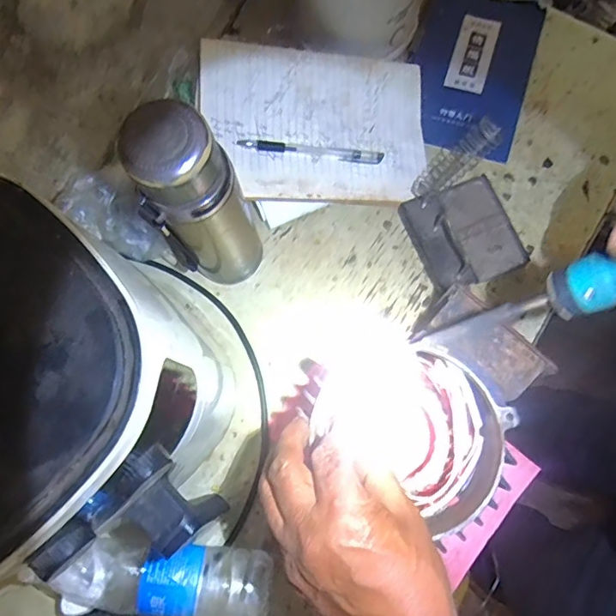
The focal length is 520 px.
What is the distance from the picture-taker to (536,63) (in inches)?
23.51

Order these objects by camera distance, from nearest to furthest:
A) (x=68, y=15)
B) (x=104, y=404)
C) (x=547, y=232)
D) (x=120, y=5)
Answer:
(x=104, y=404) < (x=68, y=15) < (x=120, y=5) < (x=547, y=232)

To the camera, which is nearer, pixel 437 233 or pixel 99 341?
pixel 99 341

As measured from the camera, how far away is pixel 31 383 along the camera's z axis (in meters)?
0.279

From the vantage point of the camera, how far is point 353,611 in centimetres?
28.8

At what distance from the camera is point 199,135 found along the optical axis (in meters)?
0.348

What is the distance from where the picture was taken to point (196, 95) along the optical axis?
54.0 cm

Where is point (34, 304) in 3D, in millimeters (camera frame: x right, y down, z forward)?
(-153, -2, 289)

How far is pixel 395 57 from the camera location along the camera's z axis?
60.5 centimetres

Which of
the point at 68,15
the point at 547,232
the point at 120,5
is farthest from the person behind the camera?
the point at 547,232

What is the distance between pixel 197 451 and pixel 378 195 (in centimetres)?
32.6

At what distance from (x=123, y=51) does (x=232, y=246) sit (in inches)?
8.82

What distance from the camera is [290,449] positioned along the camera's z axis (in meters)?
0.339

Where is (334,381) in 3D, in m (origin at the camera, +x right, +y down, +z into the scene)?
(0.027, 0.077, 0.541)

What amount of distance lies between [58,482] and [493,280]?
0.450 metres

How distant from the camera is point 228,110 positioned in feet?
1.775

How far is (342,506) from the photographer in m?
0.292

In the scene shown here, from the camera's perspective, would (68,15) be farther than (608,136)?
No

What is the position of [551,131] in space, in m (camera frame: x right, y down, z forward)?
(0.271, -0.196, 0.573)

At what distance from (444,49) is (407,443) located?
0.454m

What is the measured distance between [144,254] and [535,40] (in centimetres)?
50.8

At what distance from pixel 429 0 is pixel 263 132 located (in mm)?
272

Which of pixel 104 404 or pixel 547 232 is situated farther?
pixel 547 232
